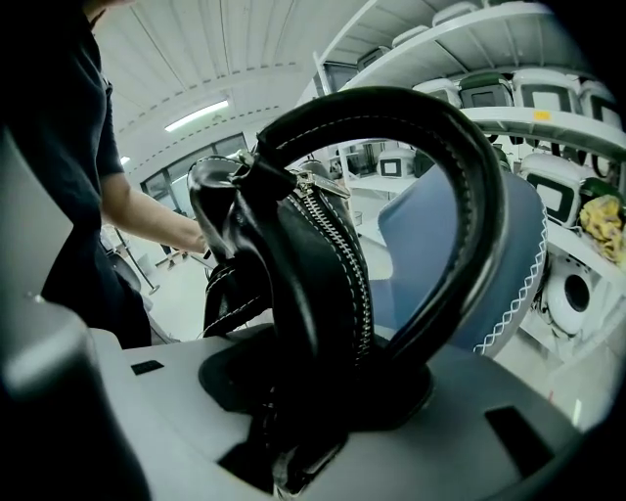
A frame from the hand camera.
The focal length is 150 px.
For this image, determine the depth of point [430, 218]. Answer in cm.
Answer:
25.6 centimeters.
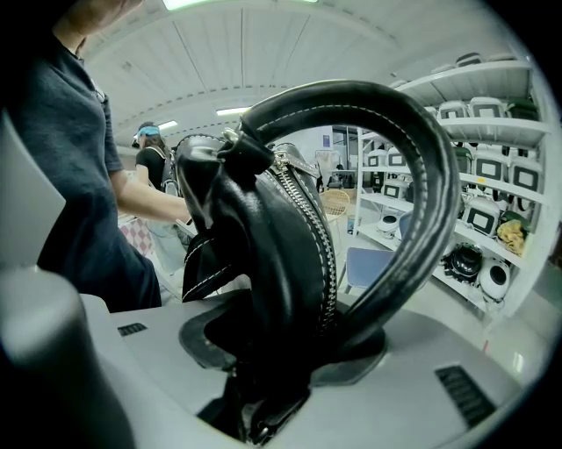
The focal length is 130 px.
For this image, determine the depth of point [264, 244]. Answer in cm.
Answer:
6.4 centimeters.
